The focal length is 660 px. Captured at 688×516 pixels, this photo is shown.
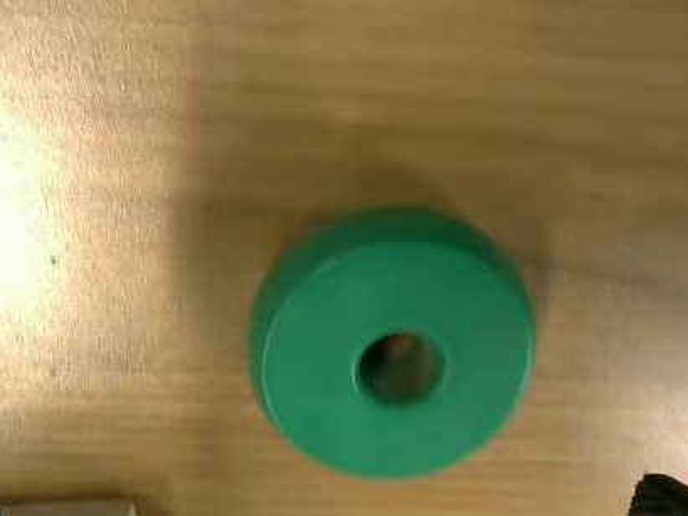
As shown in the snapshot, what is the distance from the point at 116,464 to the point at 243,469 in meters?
0.03

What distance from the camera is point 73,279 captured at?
135 millimetres

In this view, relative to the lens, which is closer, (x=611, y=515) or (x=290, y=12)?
(x=290, y=12)

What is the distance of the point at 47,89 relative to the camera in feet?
0.40

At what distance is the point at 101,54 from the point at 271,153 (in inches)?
1.44

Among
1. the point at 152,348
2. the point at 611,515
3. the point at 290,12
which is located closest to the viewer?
the point at 290,12

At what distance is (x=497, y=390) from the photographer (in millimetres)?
131

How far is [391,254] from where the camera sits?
11.8 cm

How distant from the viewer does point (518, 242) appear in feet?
0.47

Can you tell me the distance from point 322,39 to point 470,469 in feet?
0.35

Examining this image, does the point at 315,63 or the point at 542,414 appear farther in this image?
the point at 542,414

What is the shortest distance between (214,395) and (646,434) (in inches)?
4.19

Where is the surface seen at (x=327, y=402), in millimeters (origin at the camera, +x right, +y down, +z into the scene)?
(-3, 28, 128)

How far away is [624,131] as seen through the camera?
0.444 ft

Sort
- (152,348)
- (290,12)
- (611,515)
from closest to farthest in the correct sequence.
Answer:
(290,12) → (152,348) → (611,515)

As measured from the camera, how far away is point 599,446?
0.16 meters

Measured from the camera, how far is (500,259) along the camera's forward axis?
127 mm

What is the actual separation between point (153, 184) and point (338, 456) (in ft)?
0.22

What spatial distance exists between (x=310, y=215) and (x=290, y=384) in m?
0.03

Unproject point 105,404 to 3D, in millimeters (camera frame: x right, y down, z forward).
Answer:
(-55, 34, 146)

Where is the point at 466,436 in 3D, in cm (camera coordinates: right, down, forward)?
(2.5, 3.7, 13.4)

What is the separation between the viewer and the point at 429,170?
0.13 meters

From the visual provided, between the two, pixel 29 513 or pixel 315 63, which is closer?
pixel 315 63
